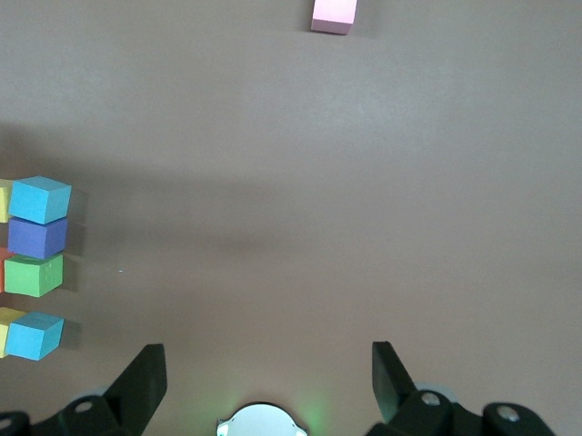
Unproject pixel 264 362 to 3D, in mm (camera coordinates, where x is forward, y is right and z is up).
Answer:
(700, -58, -287)

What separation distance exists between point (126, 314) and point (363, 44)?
65.0 cm

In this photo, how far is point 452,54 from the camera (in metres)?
0.560

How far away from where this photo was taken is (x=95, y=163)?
615mm

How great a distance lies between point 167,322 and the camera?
68.4cm

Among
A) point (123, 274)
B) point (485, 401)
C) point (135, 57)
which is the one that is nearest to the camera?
point (135, 57)

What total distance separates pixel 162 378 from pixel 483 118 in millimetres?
617

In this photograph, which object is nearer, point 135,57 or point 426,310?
point 135,57

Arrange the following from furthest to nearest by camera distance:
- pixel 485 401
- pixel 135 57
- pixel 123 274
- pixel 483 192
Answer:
pixel 485 401
pixel 123 274
pixel 483 192
pixel 135 57

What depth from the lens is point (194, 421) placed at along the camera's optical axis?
73.6cm

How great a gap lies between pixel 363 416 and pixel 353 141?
559 mm

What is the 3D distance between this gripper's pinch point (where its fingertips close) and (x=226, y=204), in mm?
483

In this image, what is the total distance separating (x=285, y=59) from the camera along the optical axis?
0.568 m

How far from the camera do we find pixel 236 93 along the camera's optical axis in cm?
58.2

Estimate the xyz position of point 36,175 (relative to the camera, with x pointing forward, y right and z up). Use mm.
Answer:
(624, -459, 78)

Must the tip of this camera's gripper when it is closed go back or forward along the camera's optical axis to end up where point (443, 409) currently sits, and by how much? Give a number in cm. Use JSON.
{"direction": "back", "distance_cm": 6.5}

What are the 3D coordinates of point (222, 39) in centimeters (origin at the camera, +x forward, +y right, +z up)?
(56.3, -11.4, 29.0)

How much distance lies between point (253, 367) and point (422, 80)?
61.4 cm

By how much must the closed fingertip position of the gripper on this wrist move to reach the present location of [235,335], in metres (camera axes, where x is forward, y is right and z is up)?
(0.524, -0.103, -0.168)

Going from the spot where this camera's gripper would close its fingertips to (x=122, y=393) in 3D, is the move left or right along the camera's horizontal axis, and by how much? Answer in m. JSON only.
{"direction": "left", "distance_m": 0.046}

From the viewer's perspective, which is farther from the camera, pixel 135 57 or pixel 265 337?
pixel 265 337

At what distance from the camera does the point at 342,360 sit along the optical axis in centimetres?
69.5

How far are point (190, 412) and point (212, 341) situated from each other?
180 millimetres

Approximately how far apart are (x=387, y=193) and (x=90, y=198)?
531 mm

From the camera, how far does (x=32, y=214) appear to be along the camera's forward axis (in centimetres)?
57.3

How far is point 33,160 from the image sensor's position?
61.6 centimetres
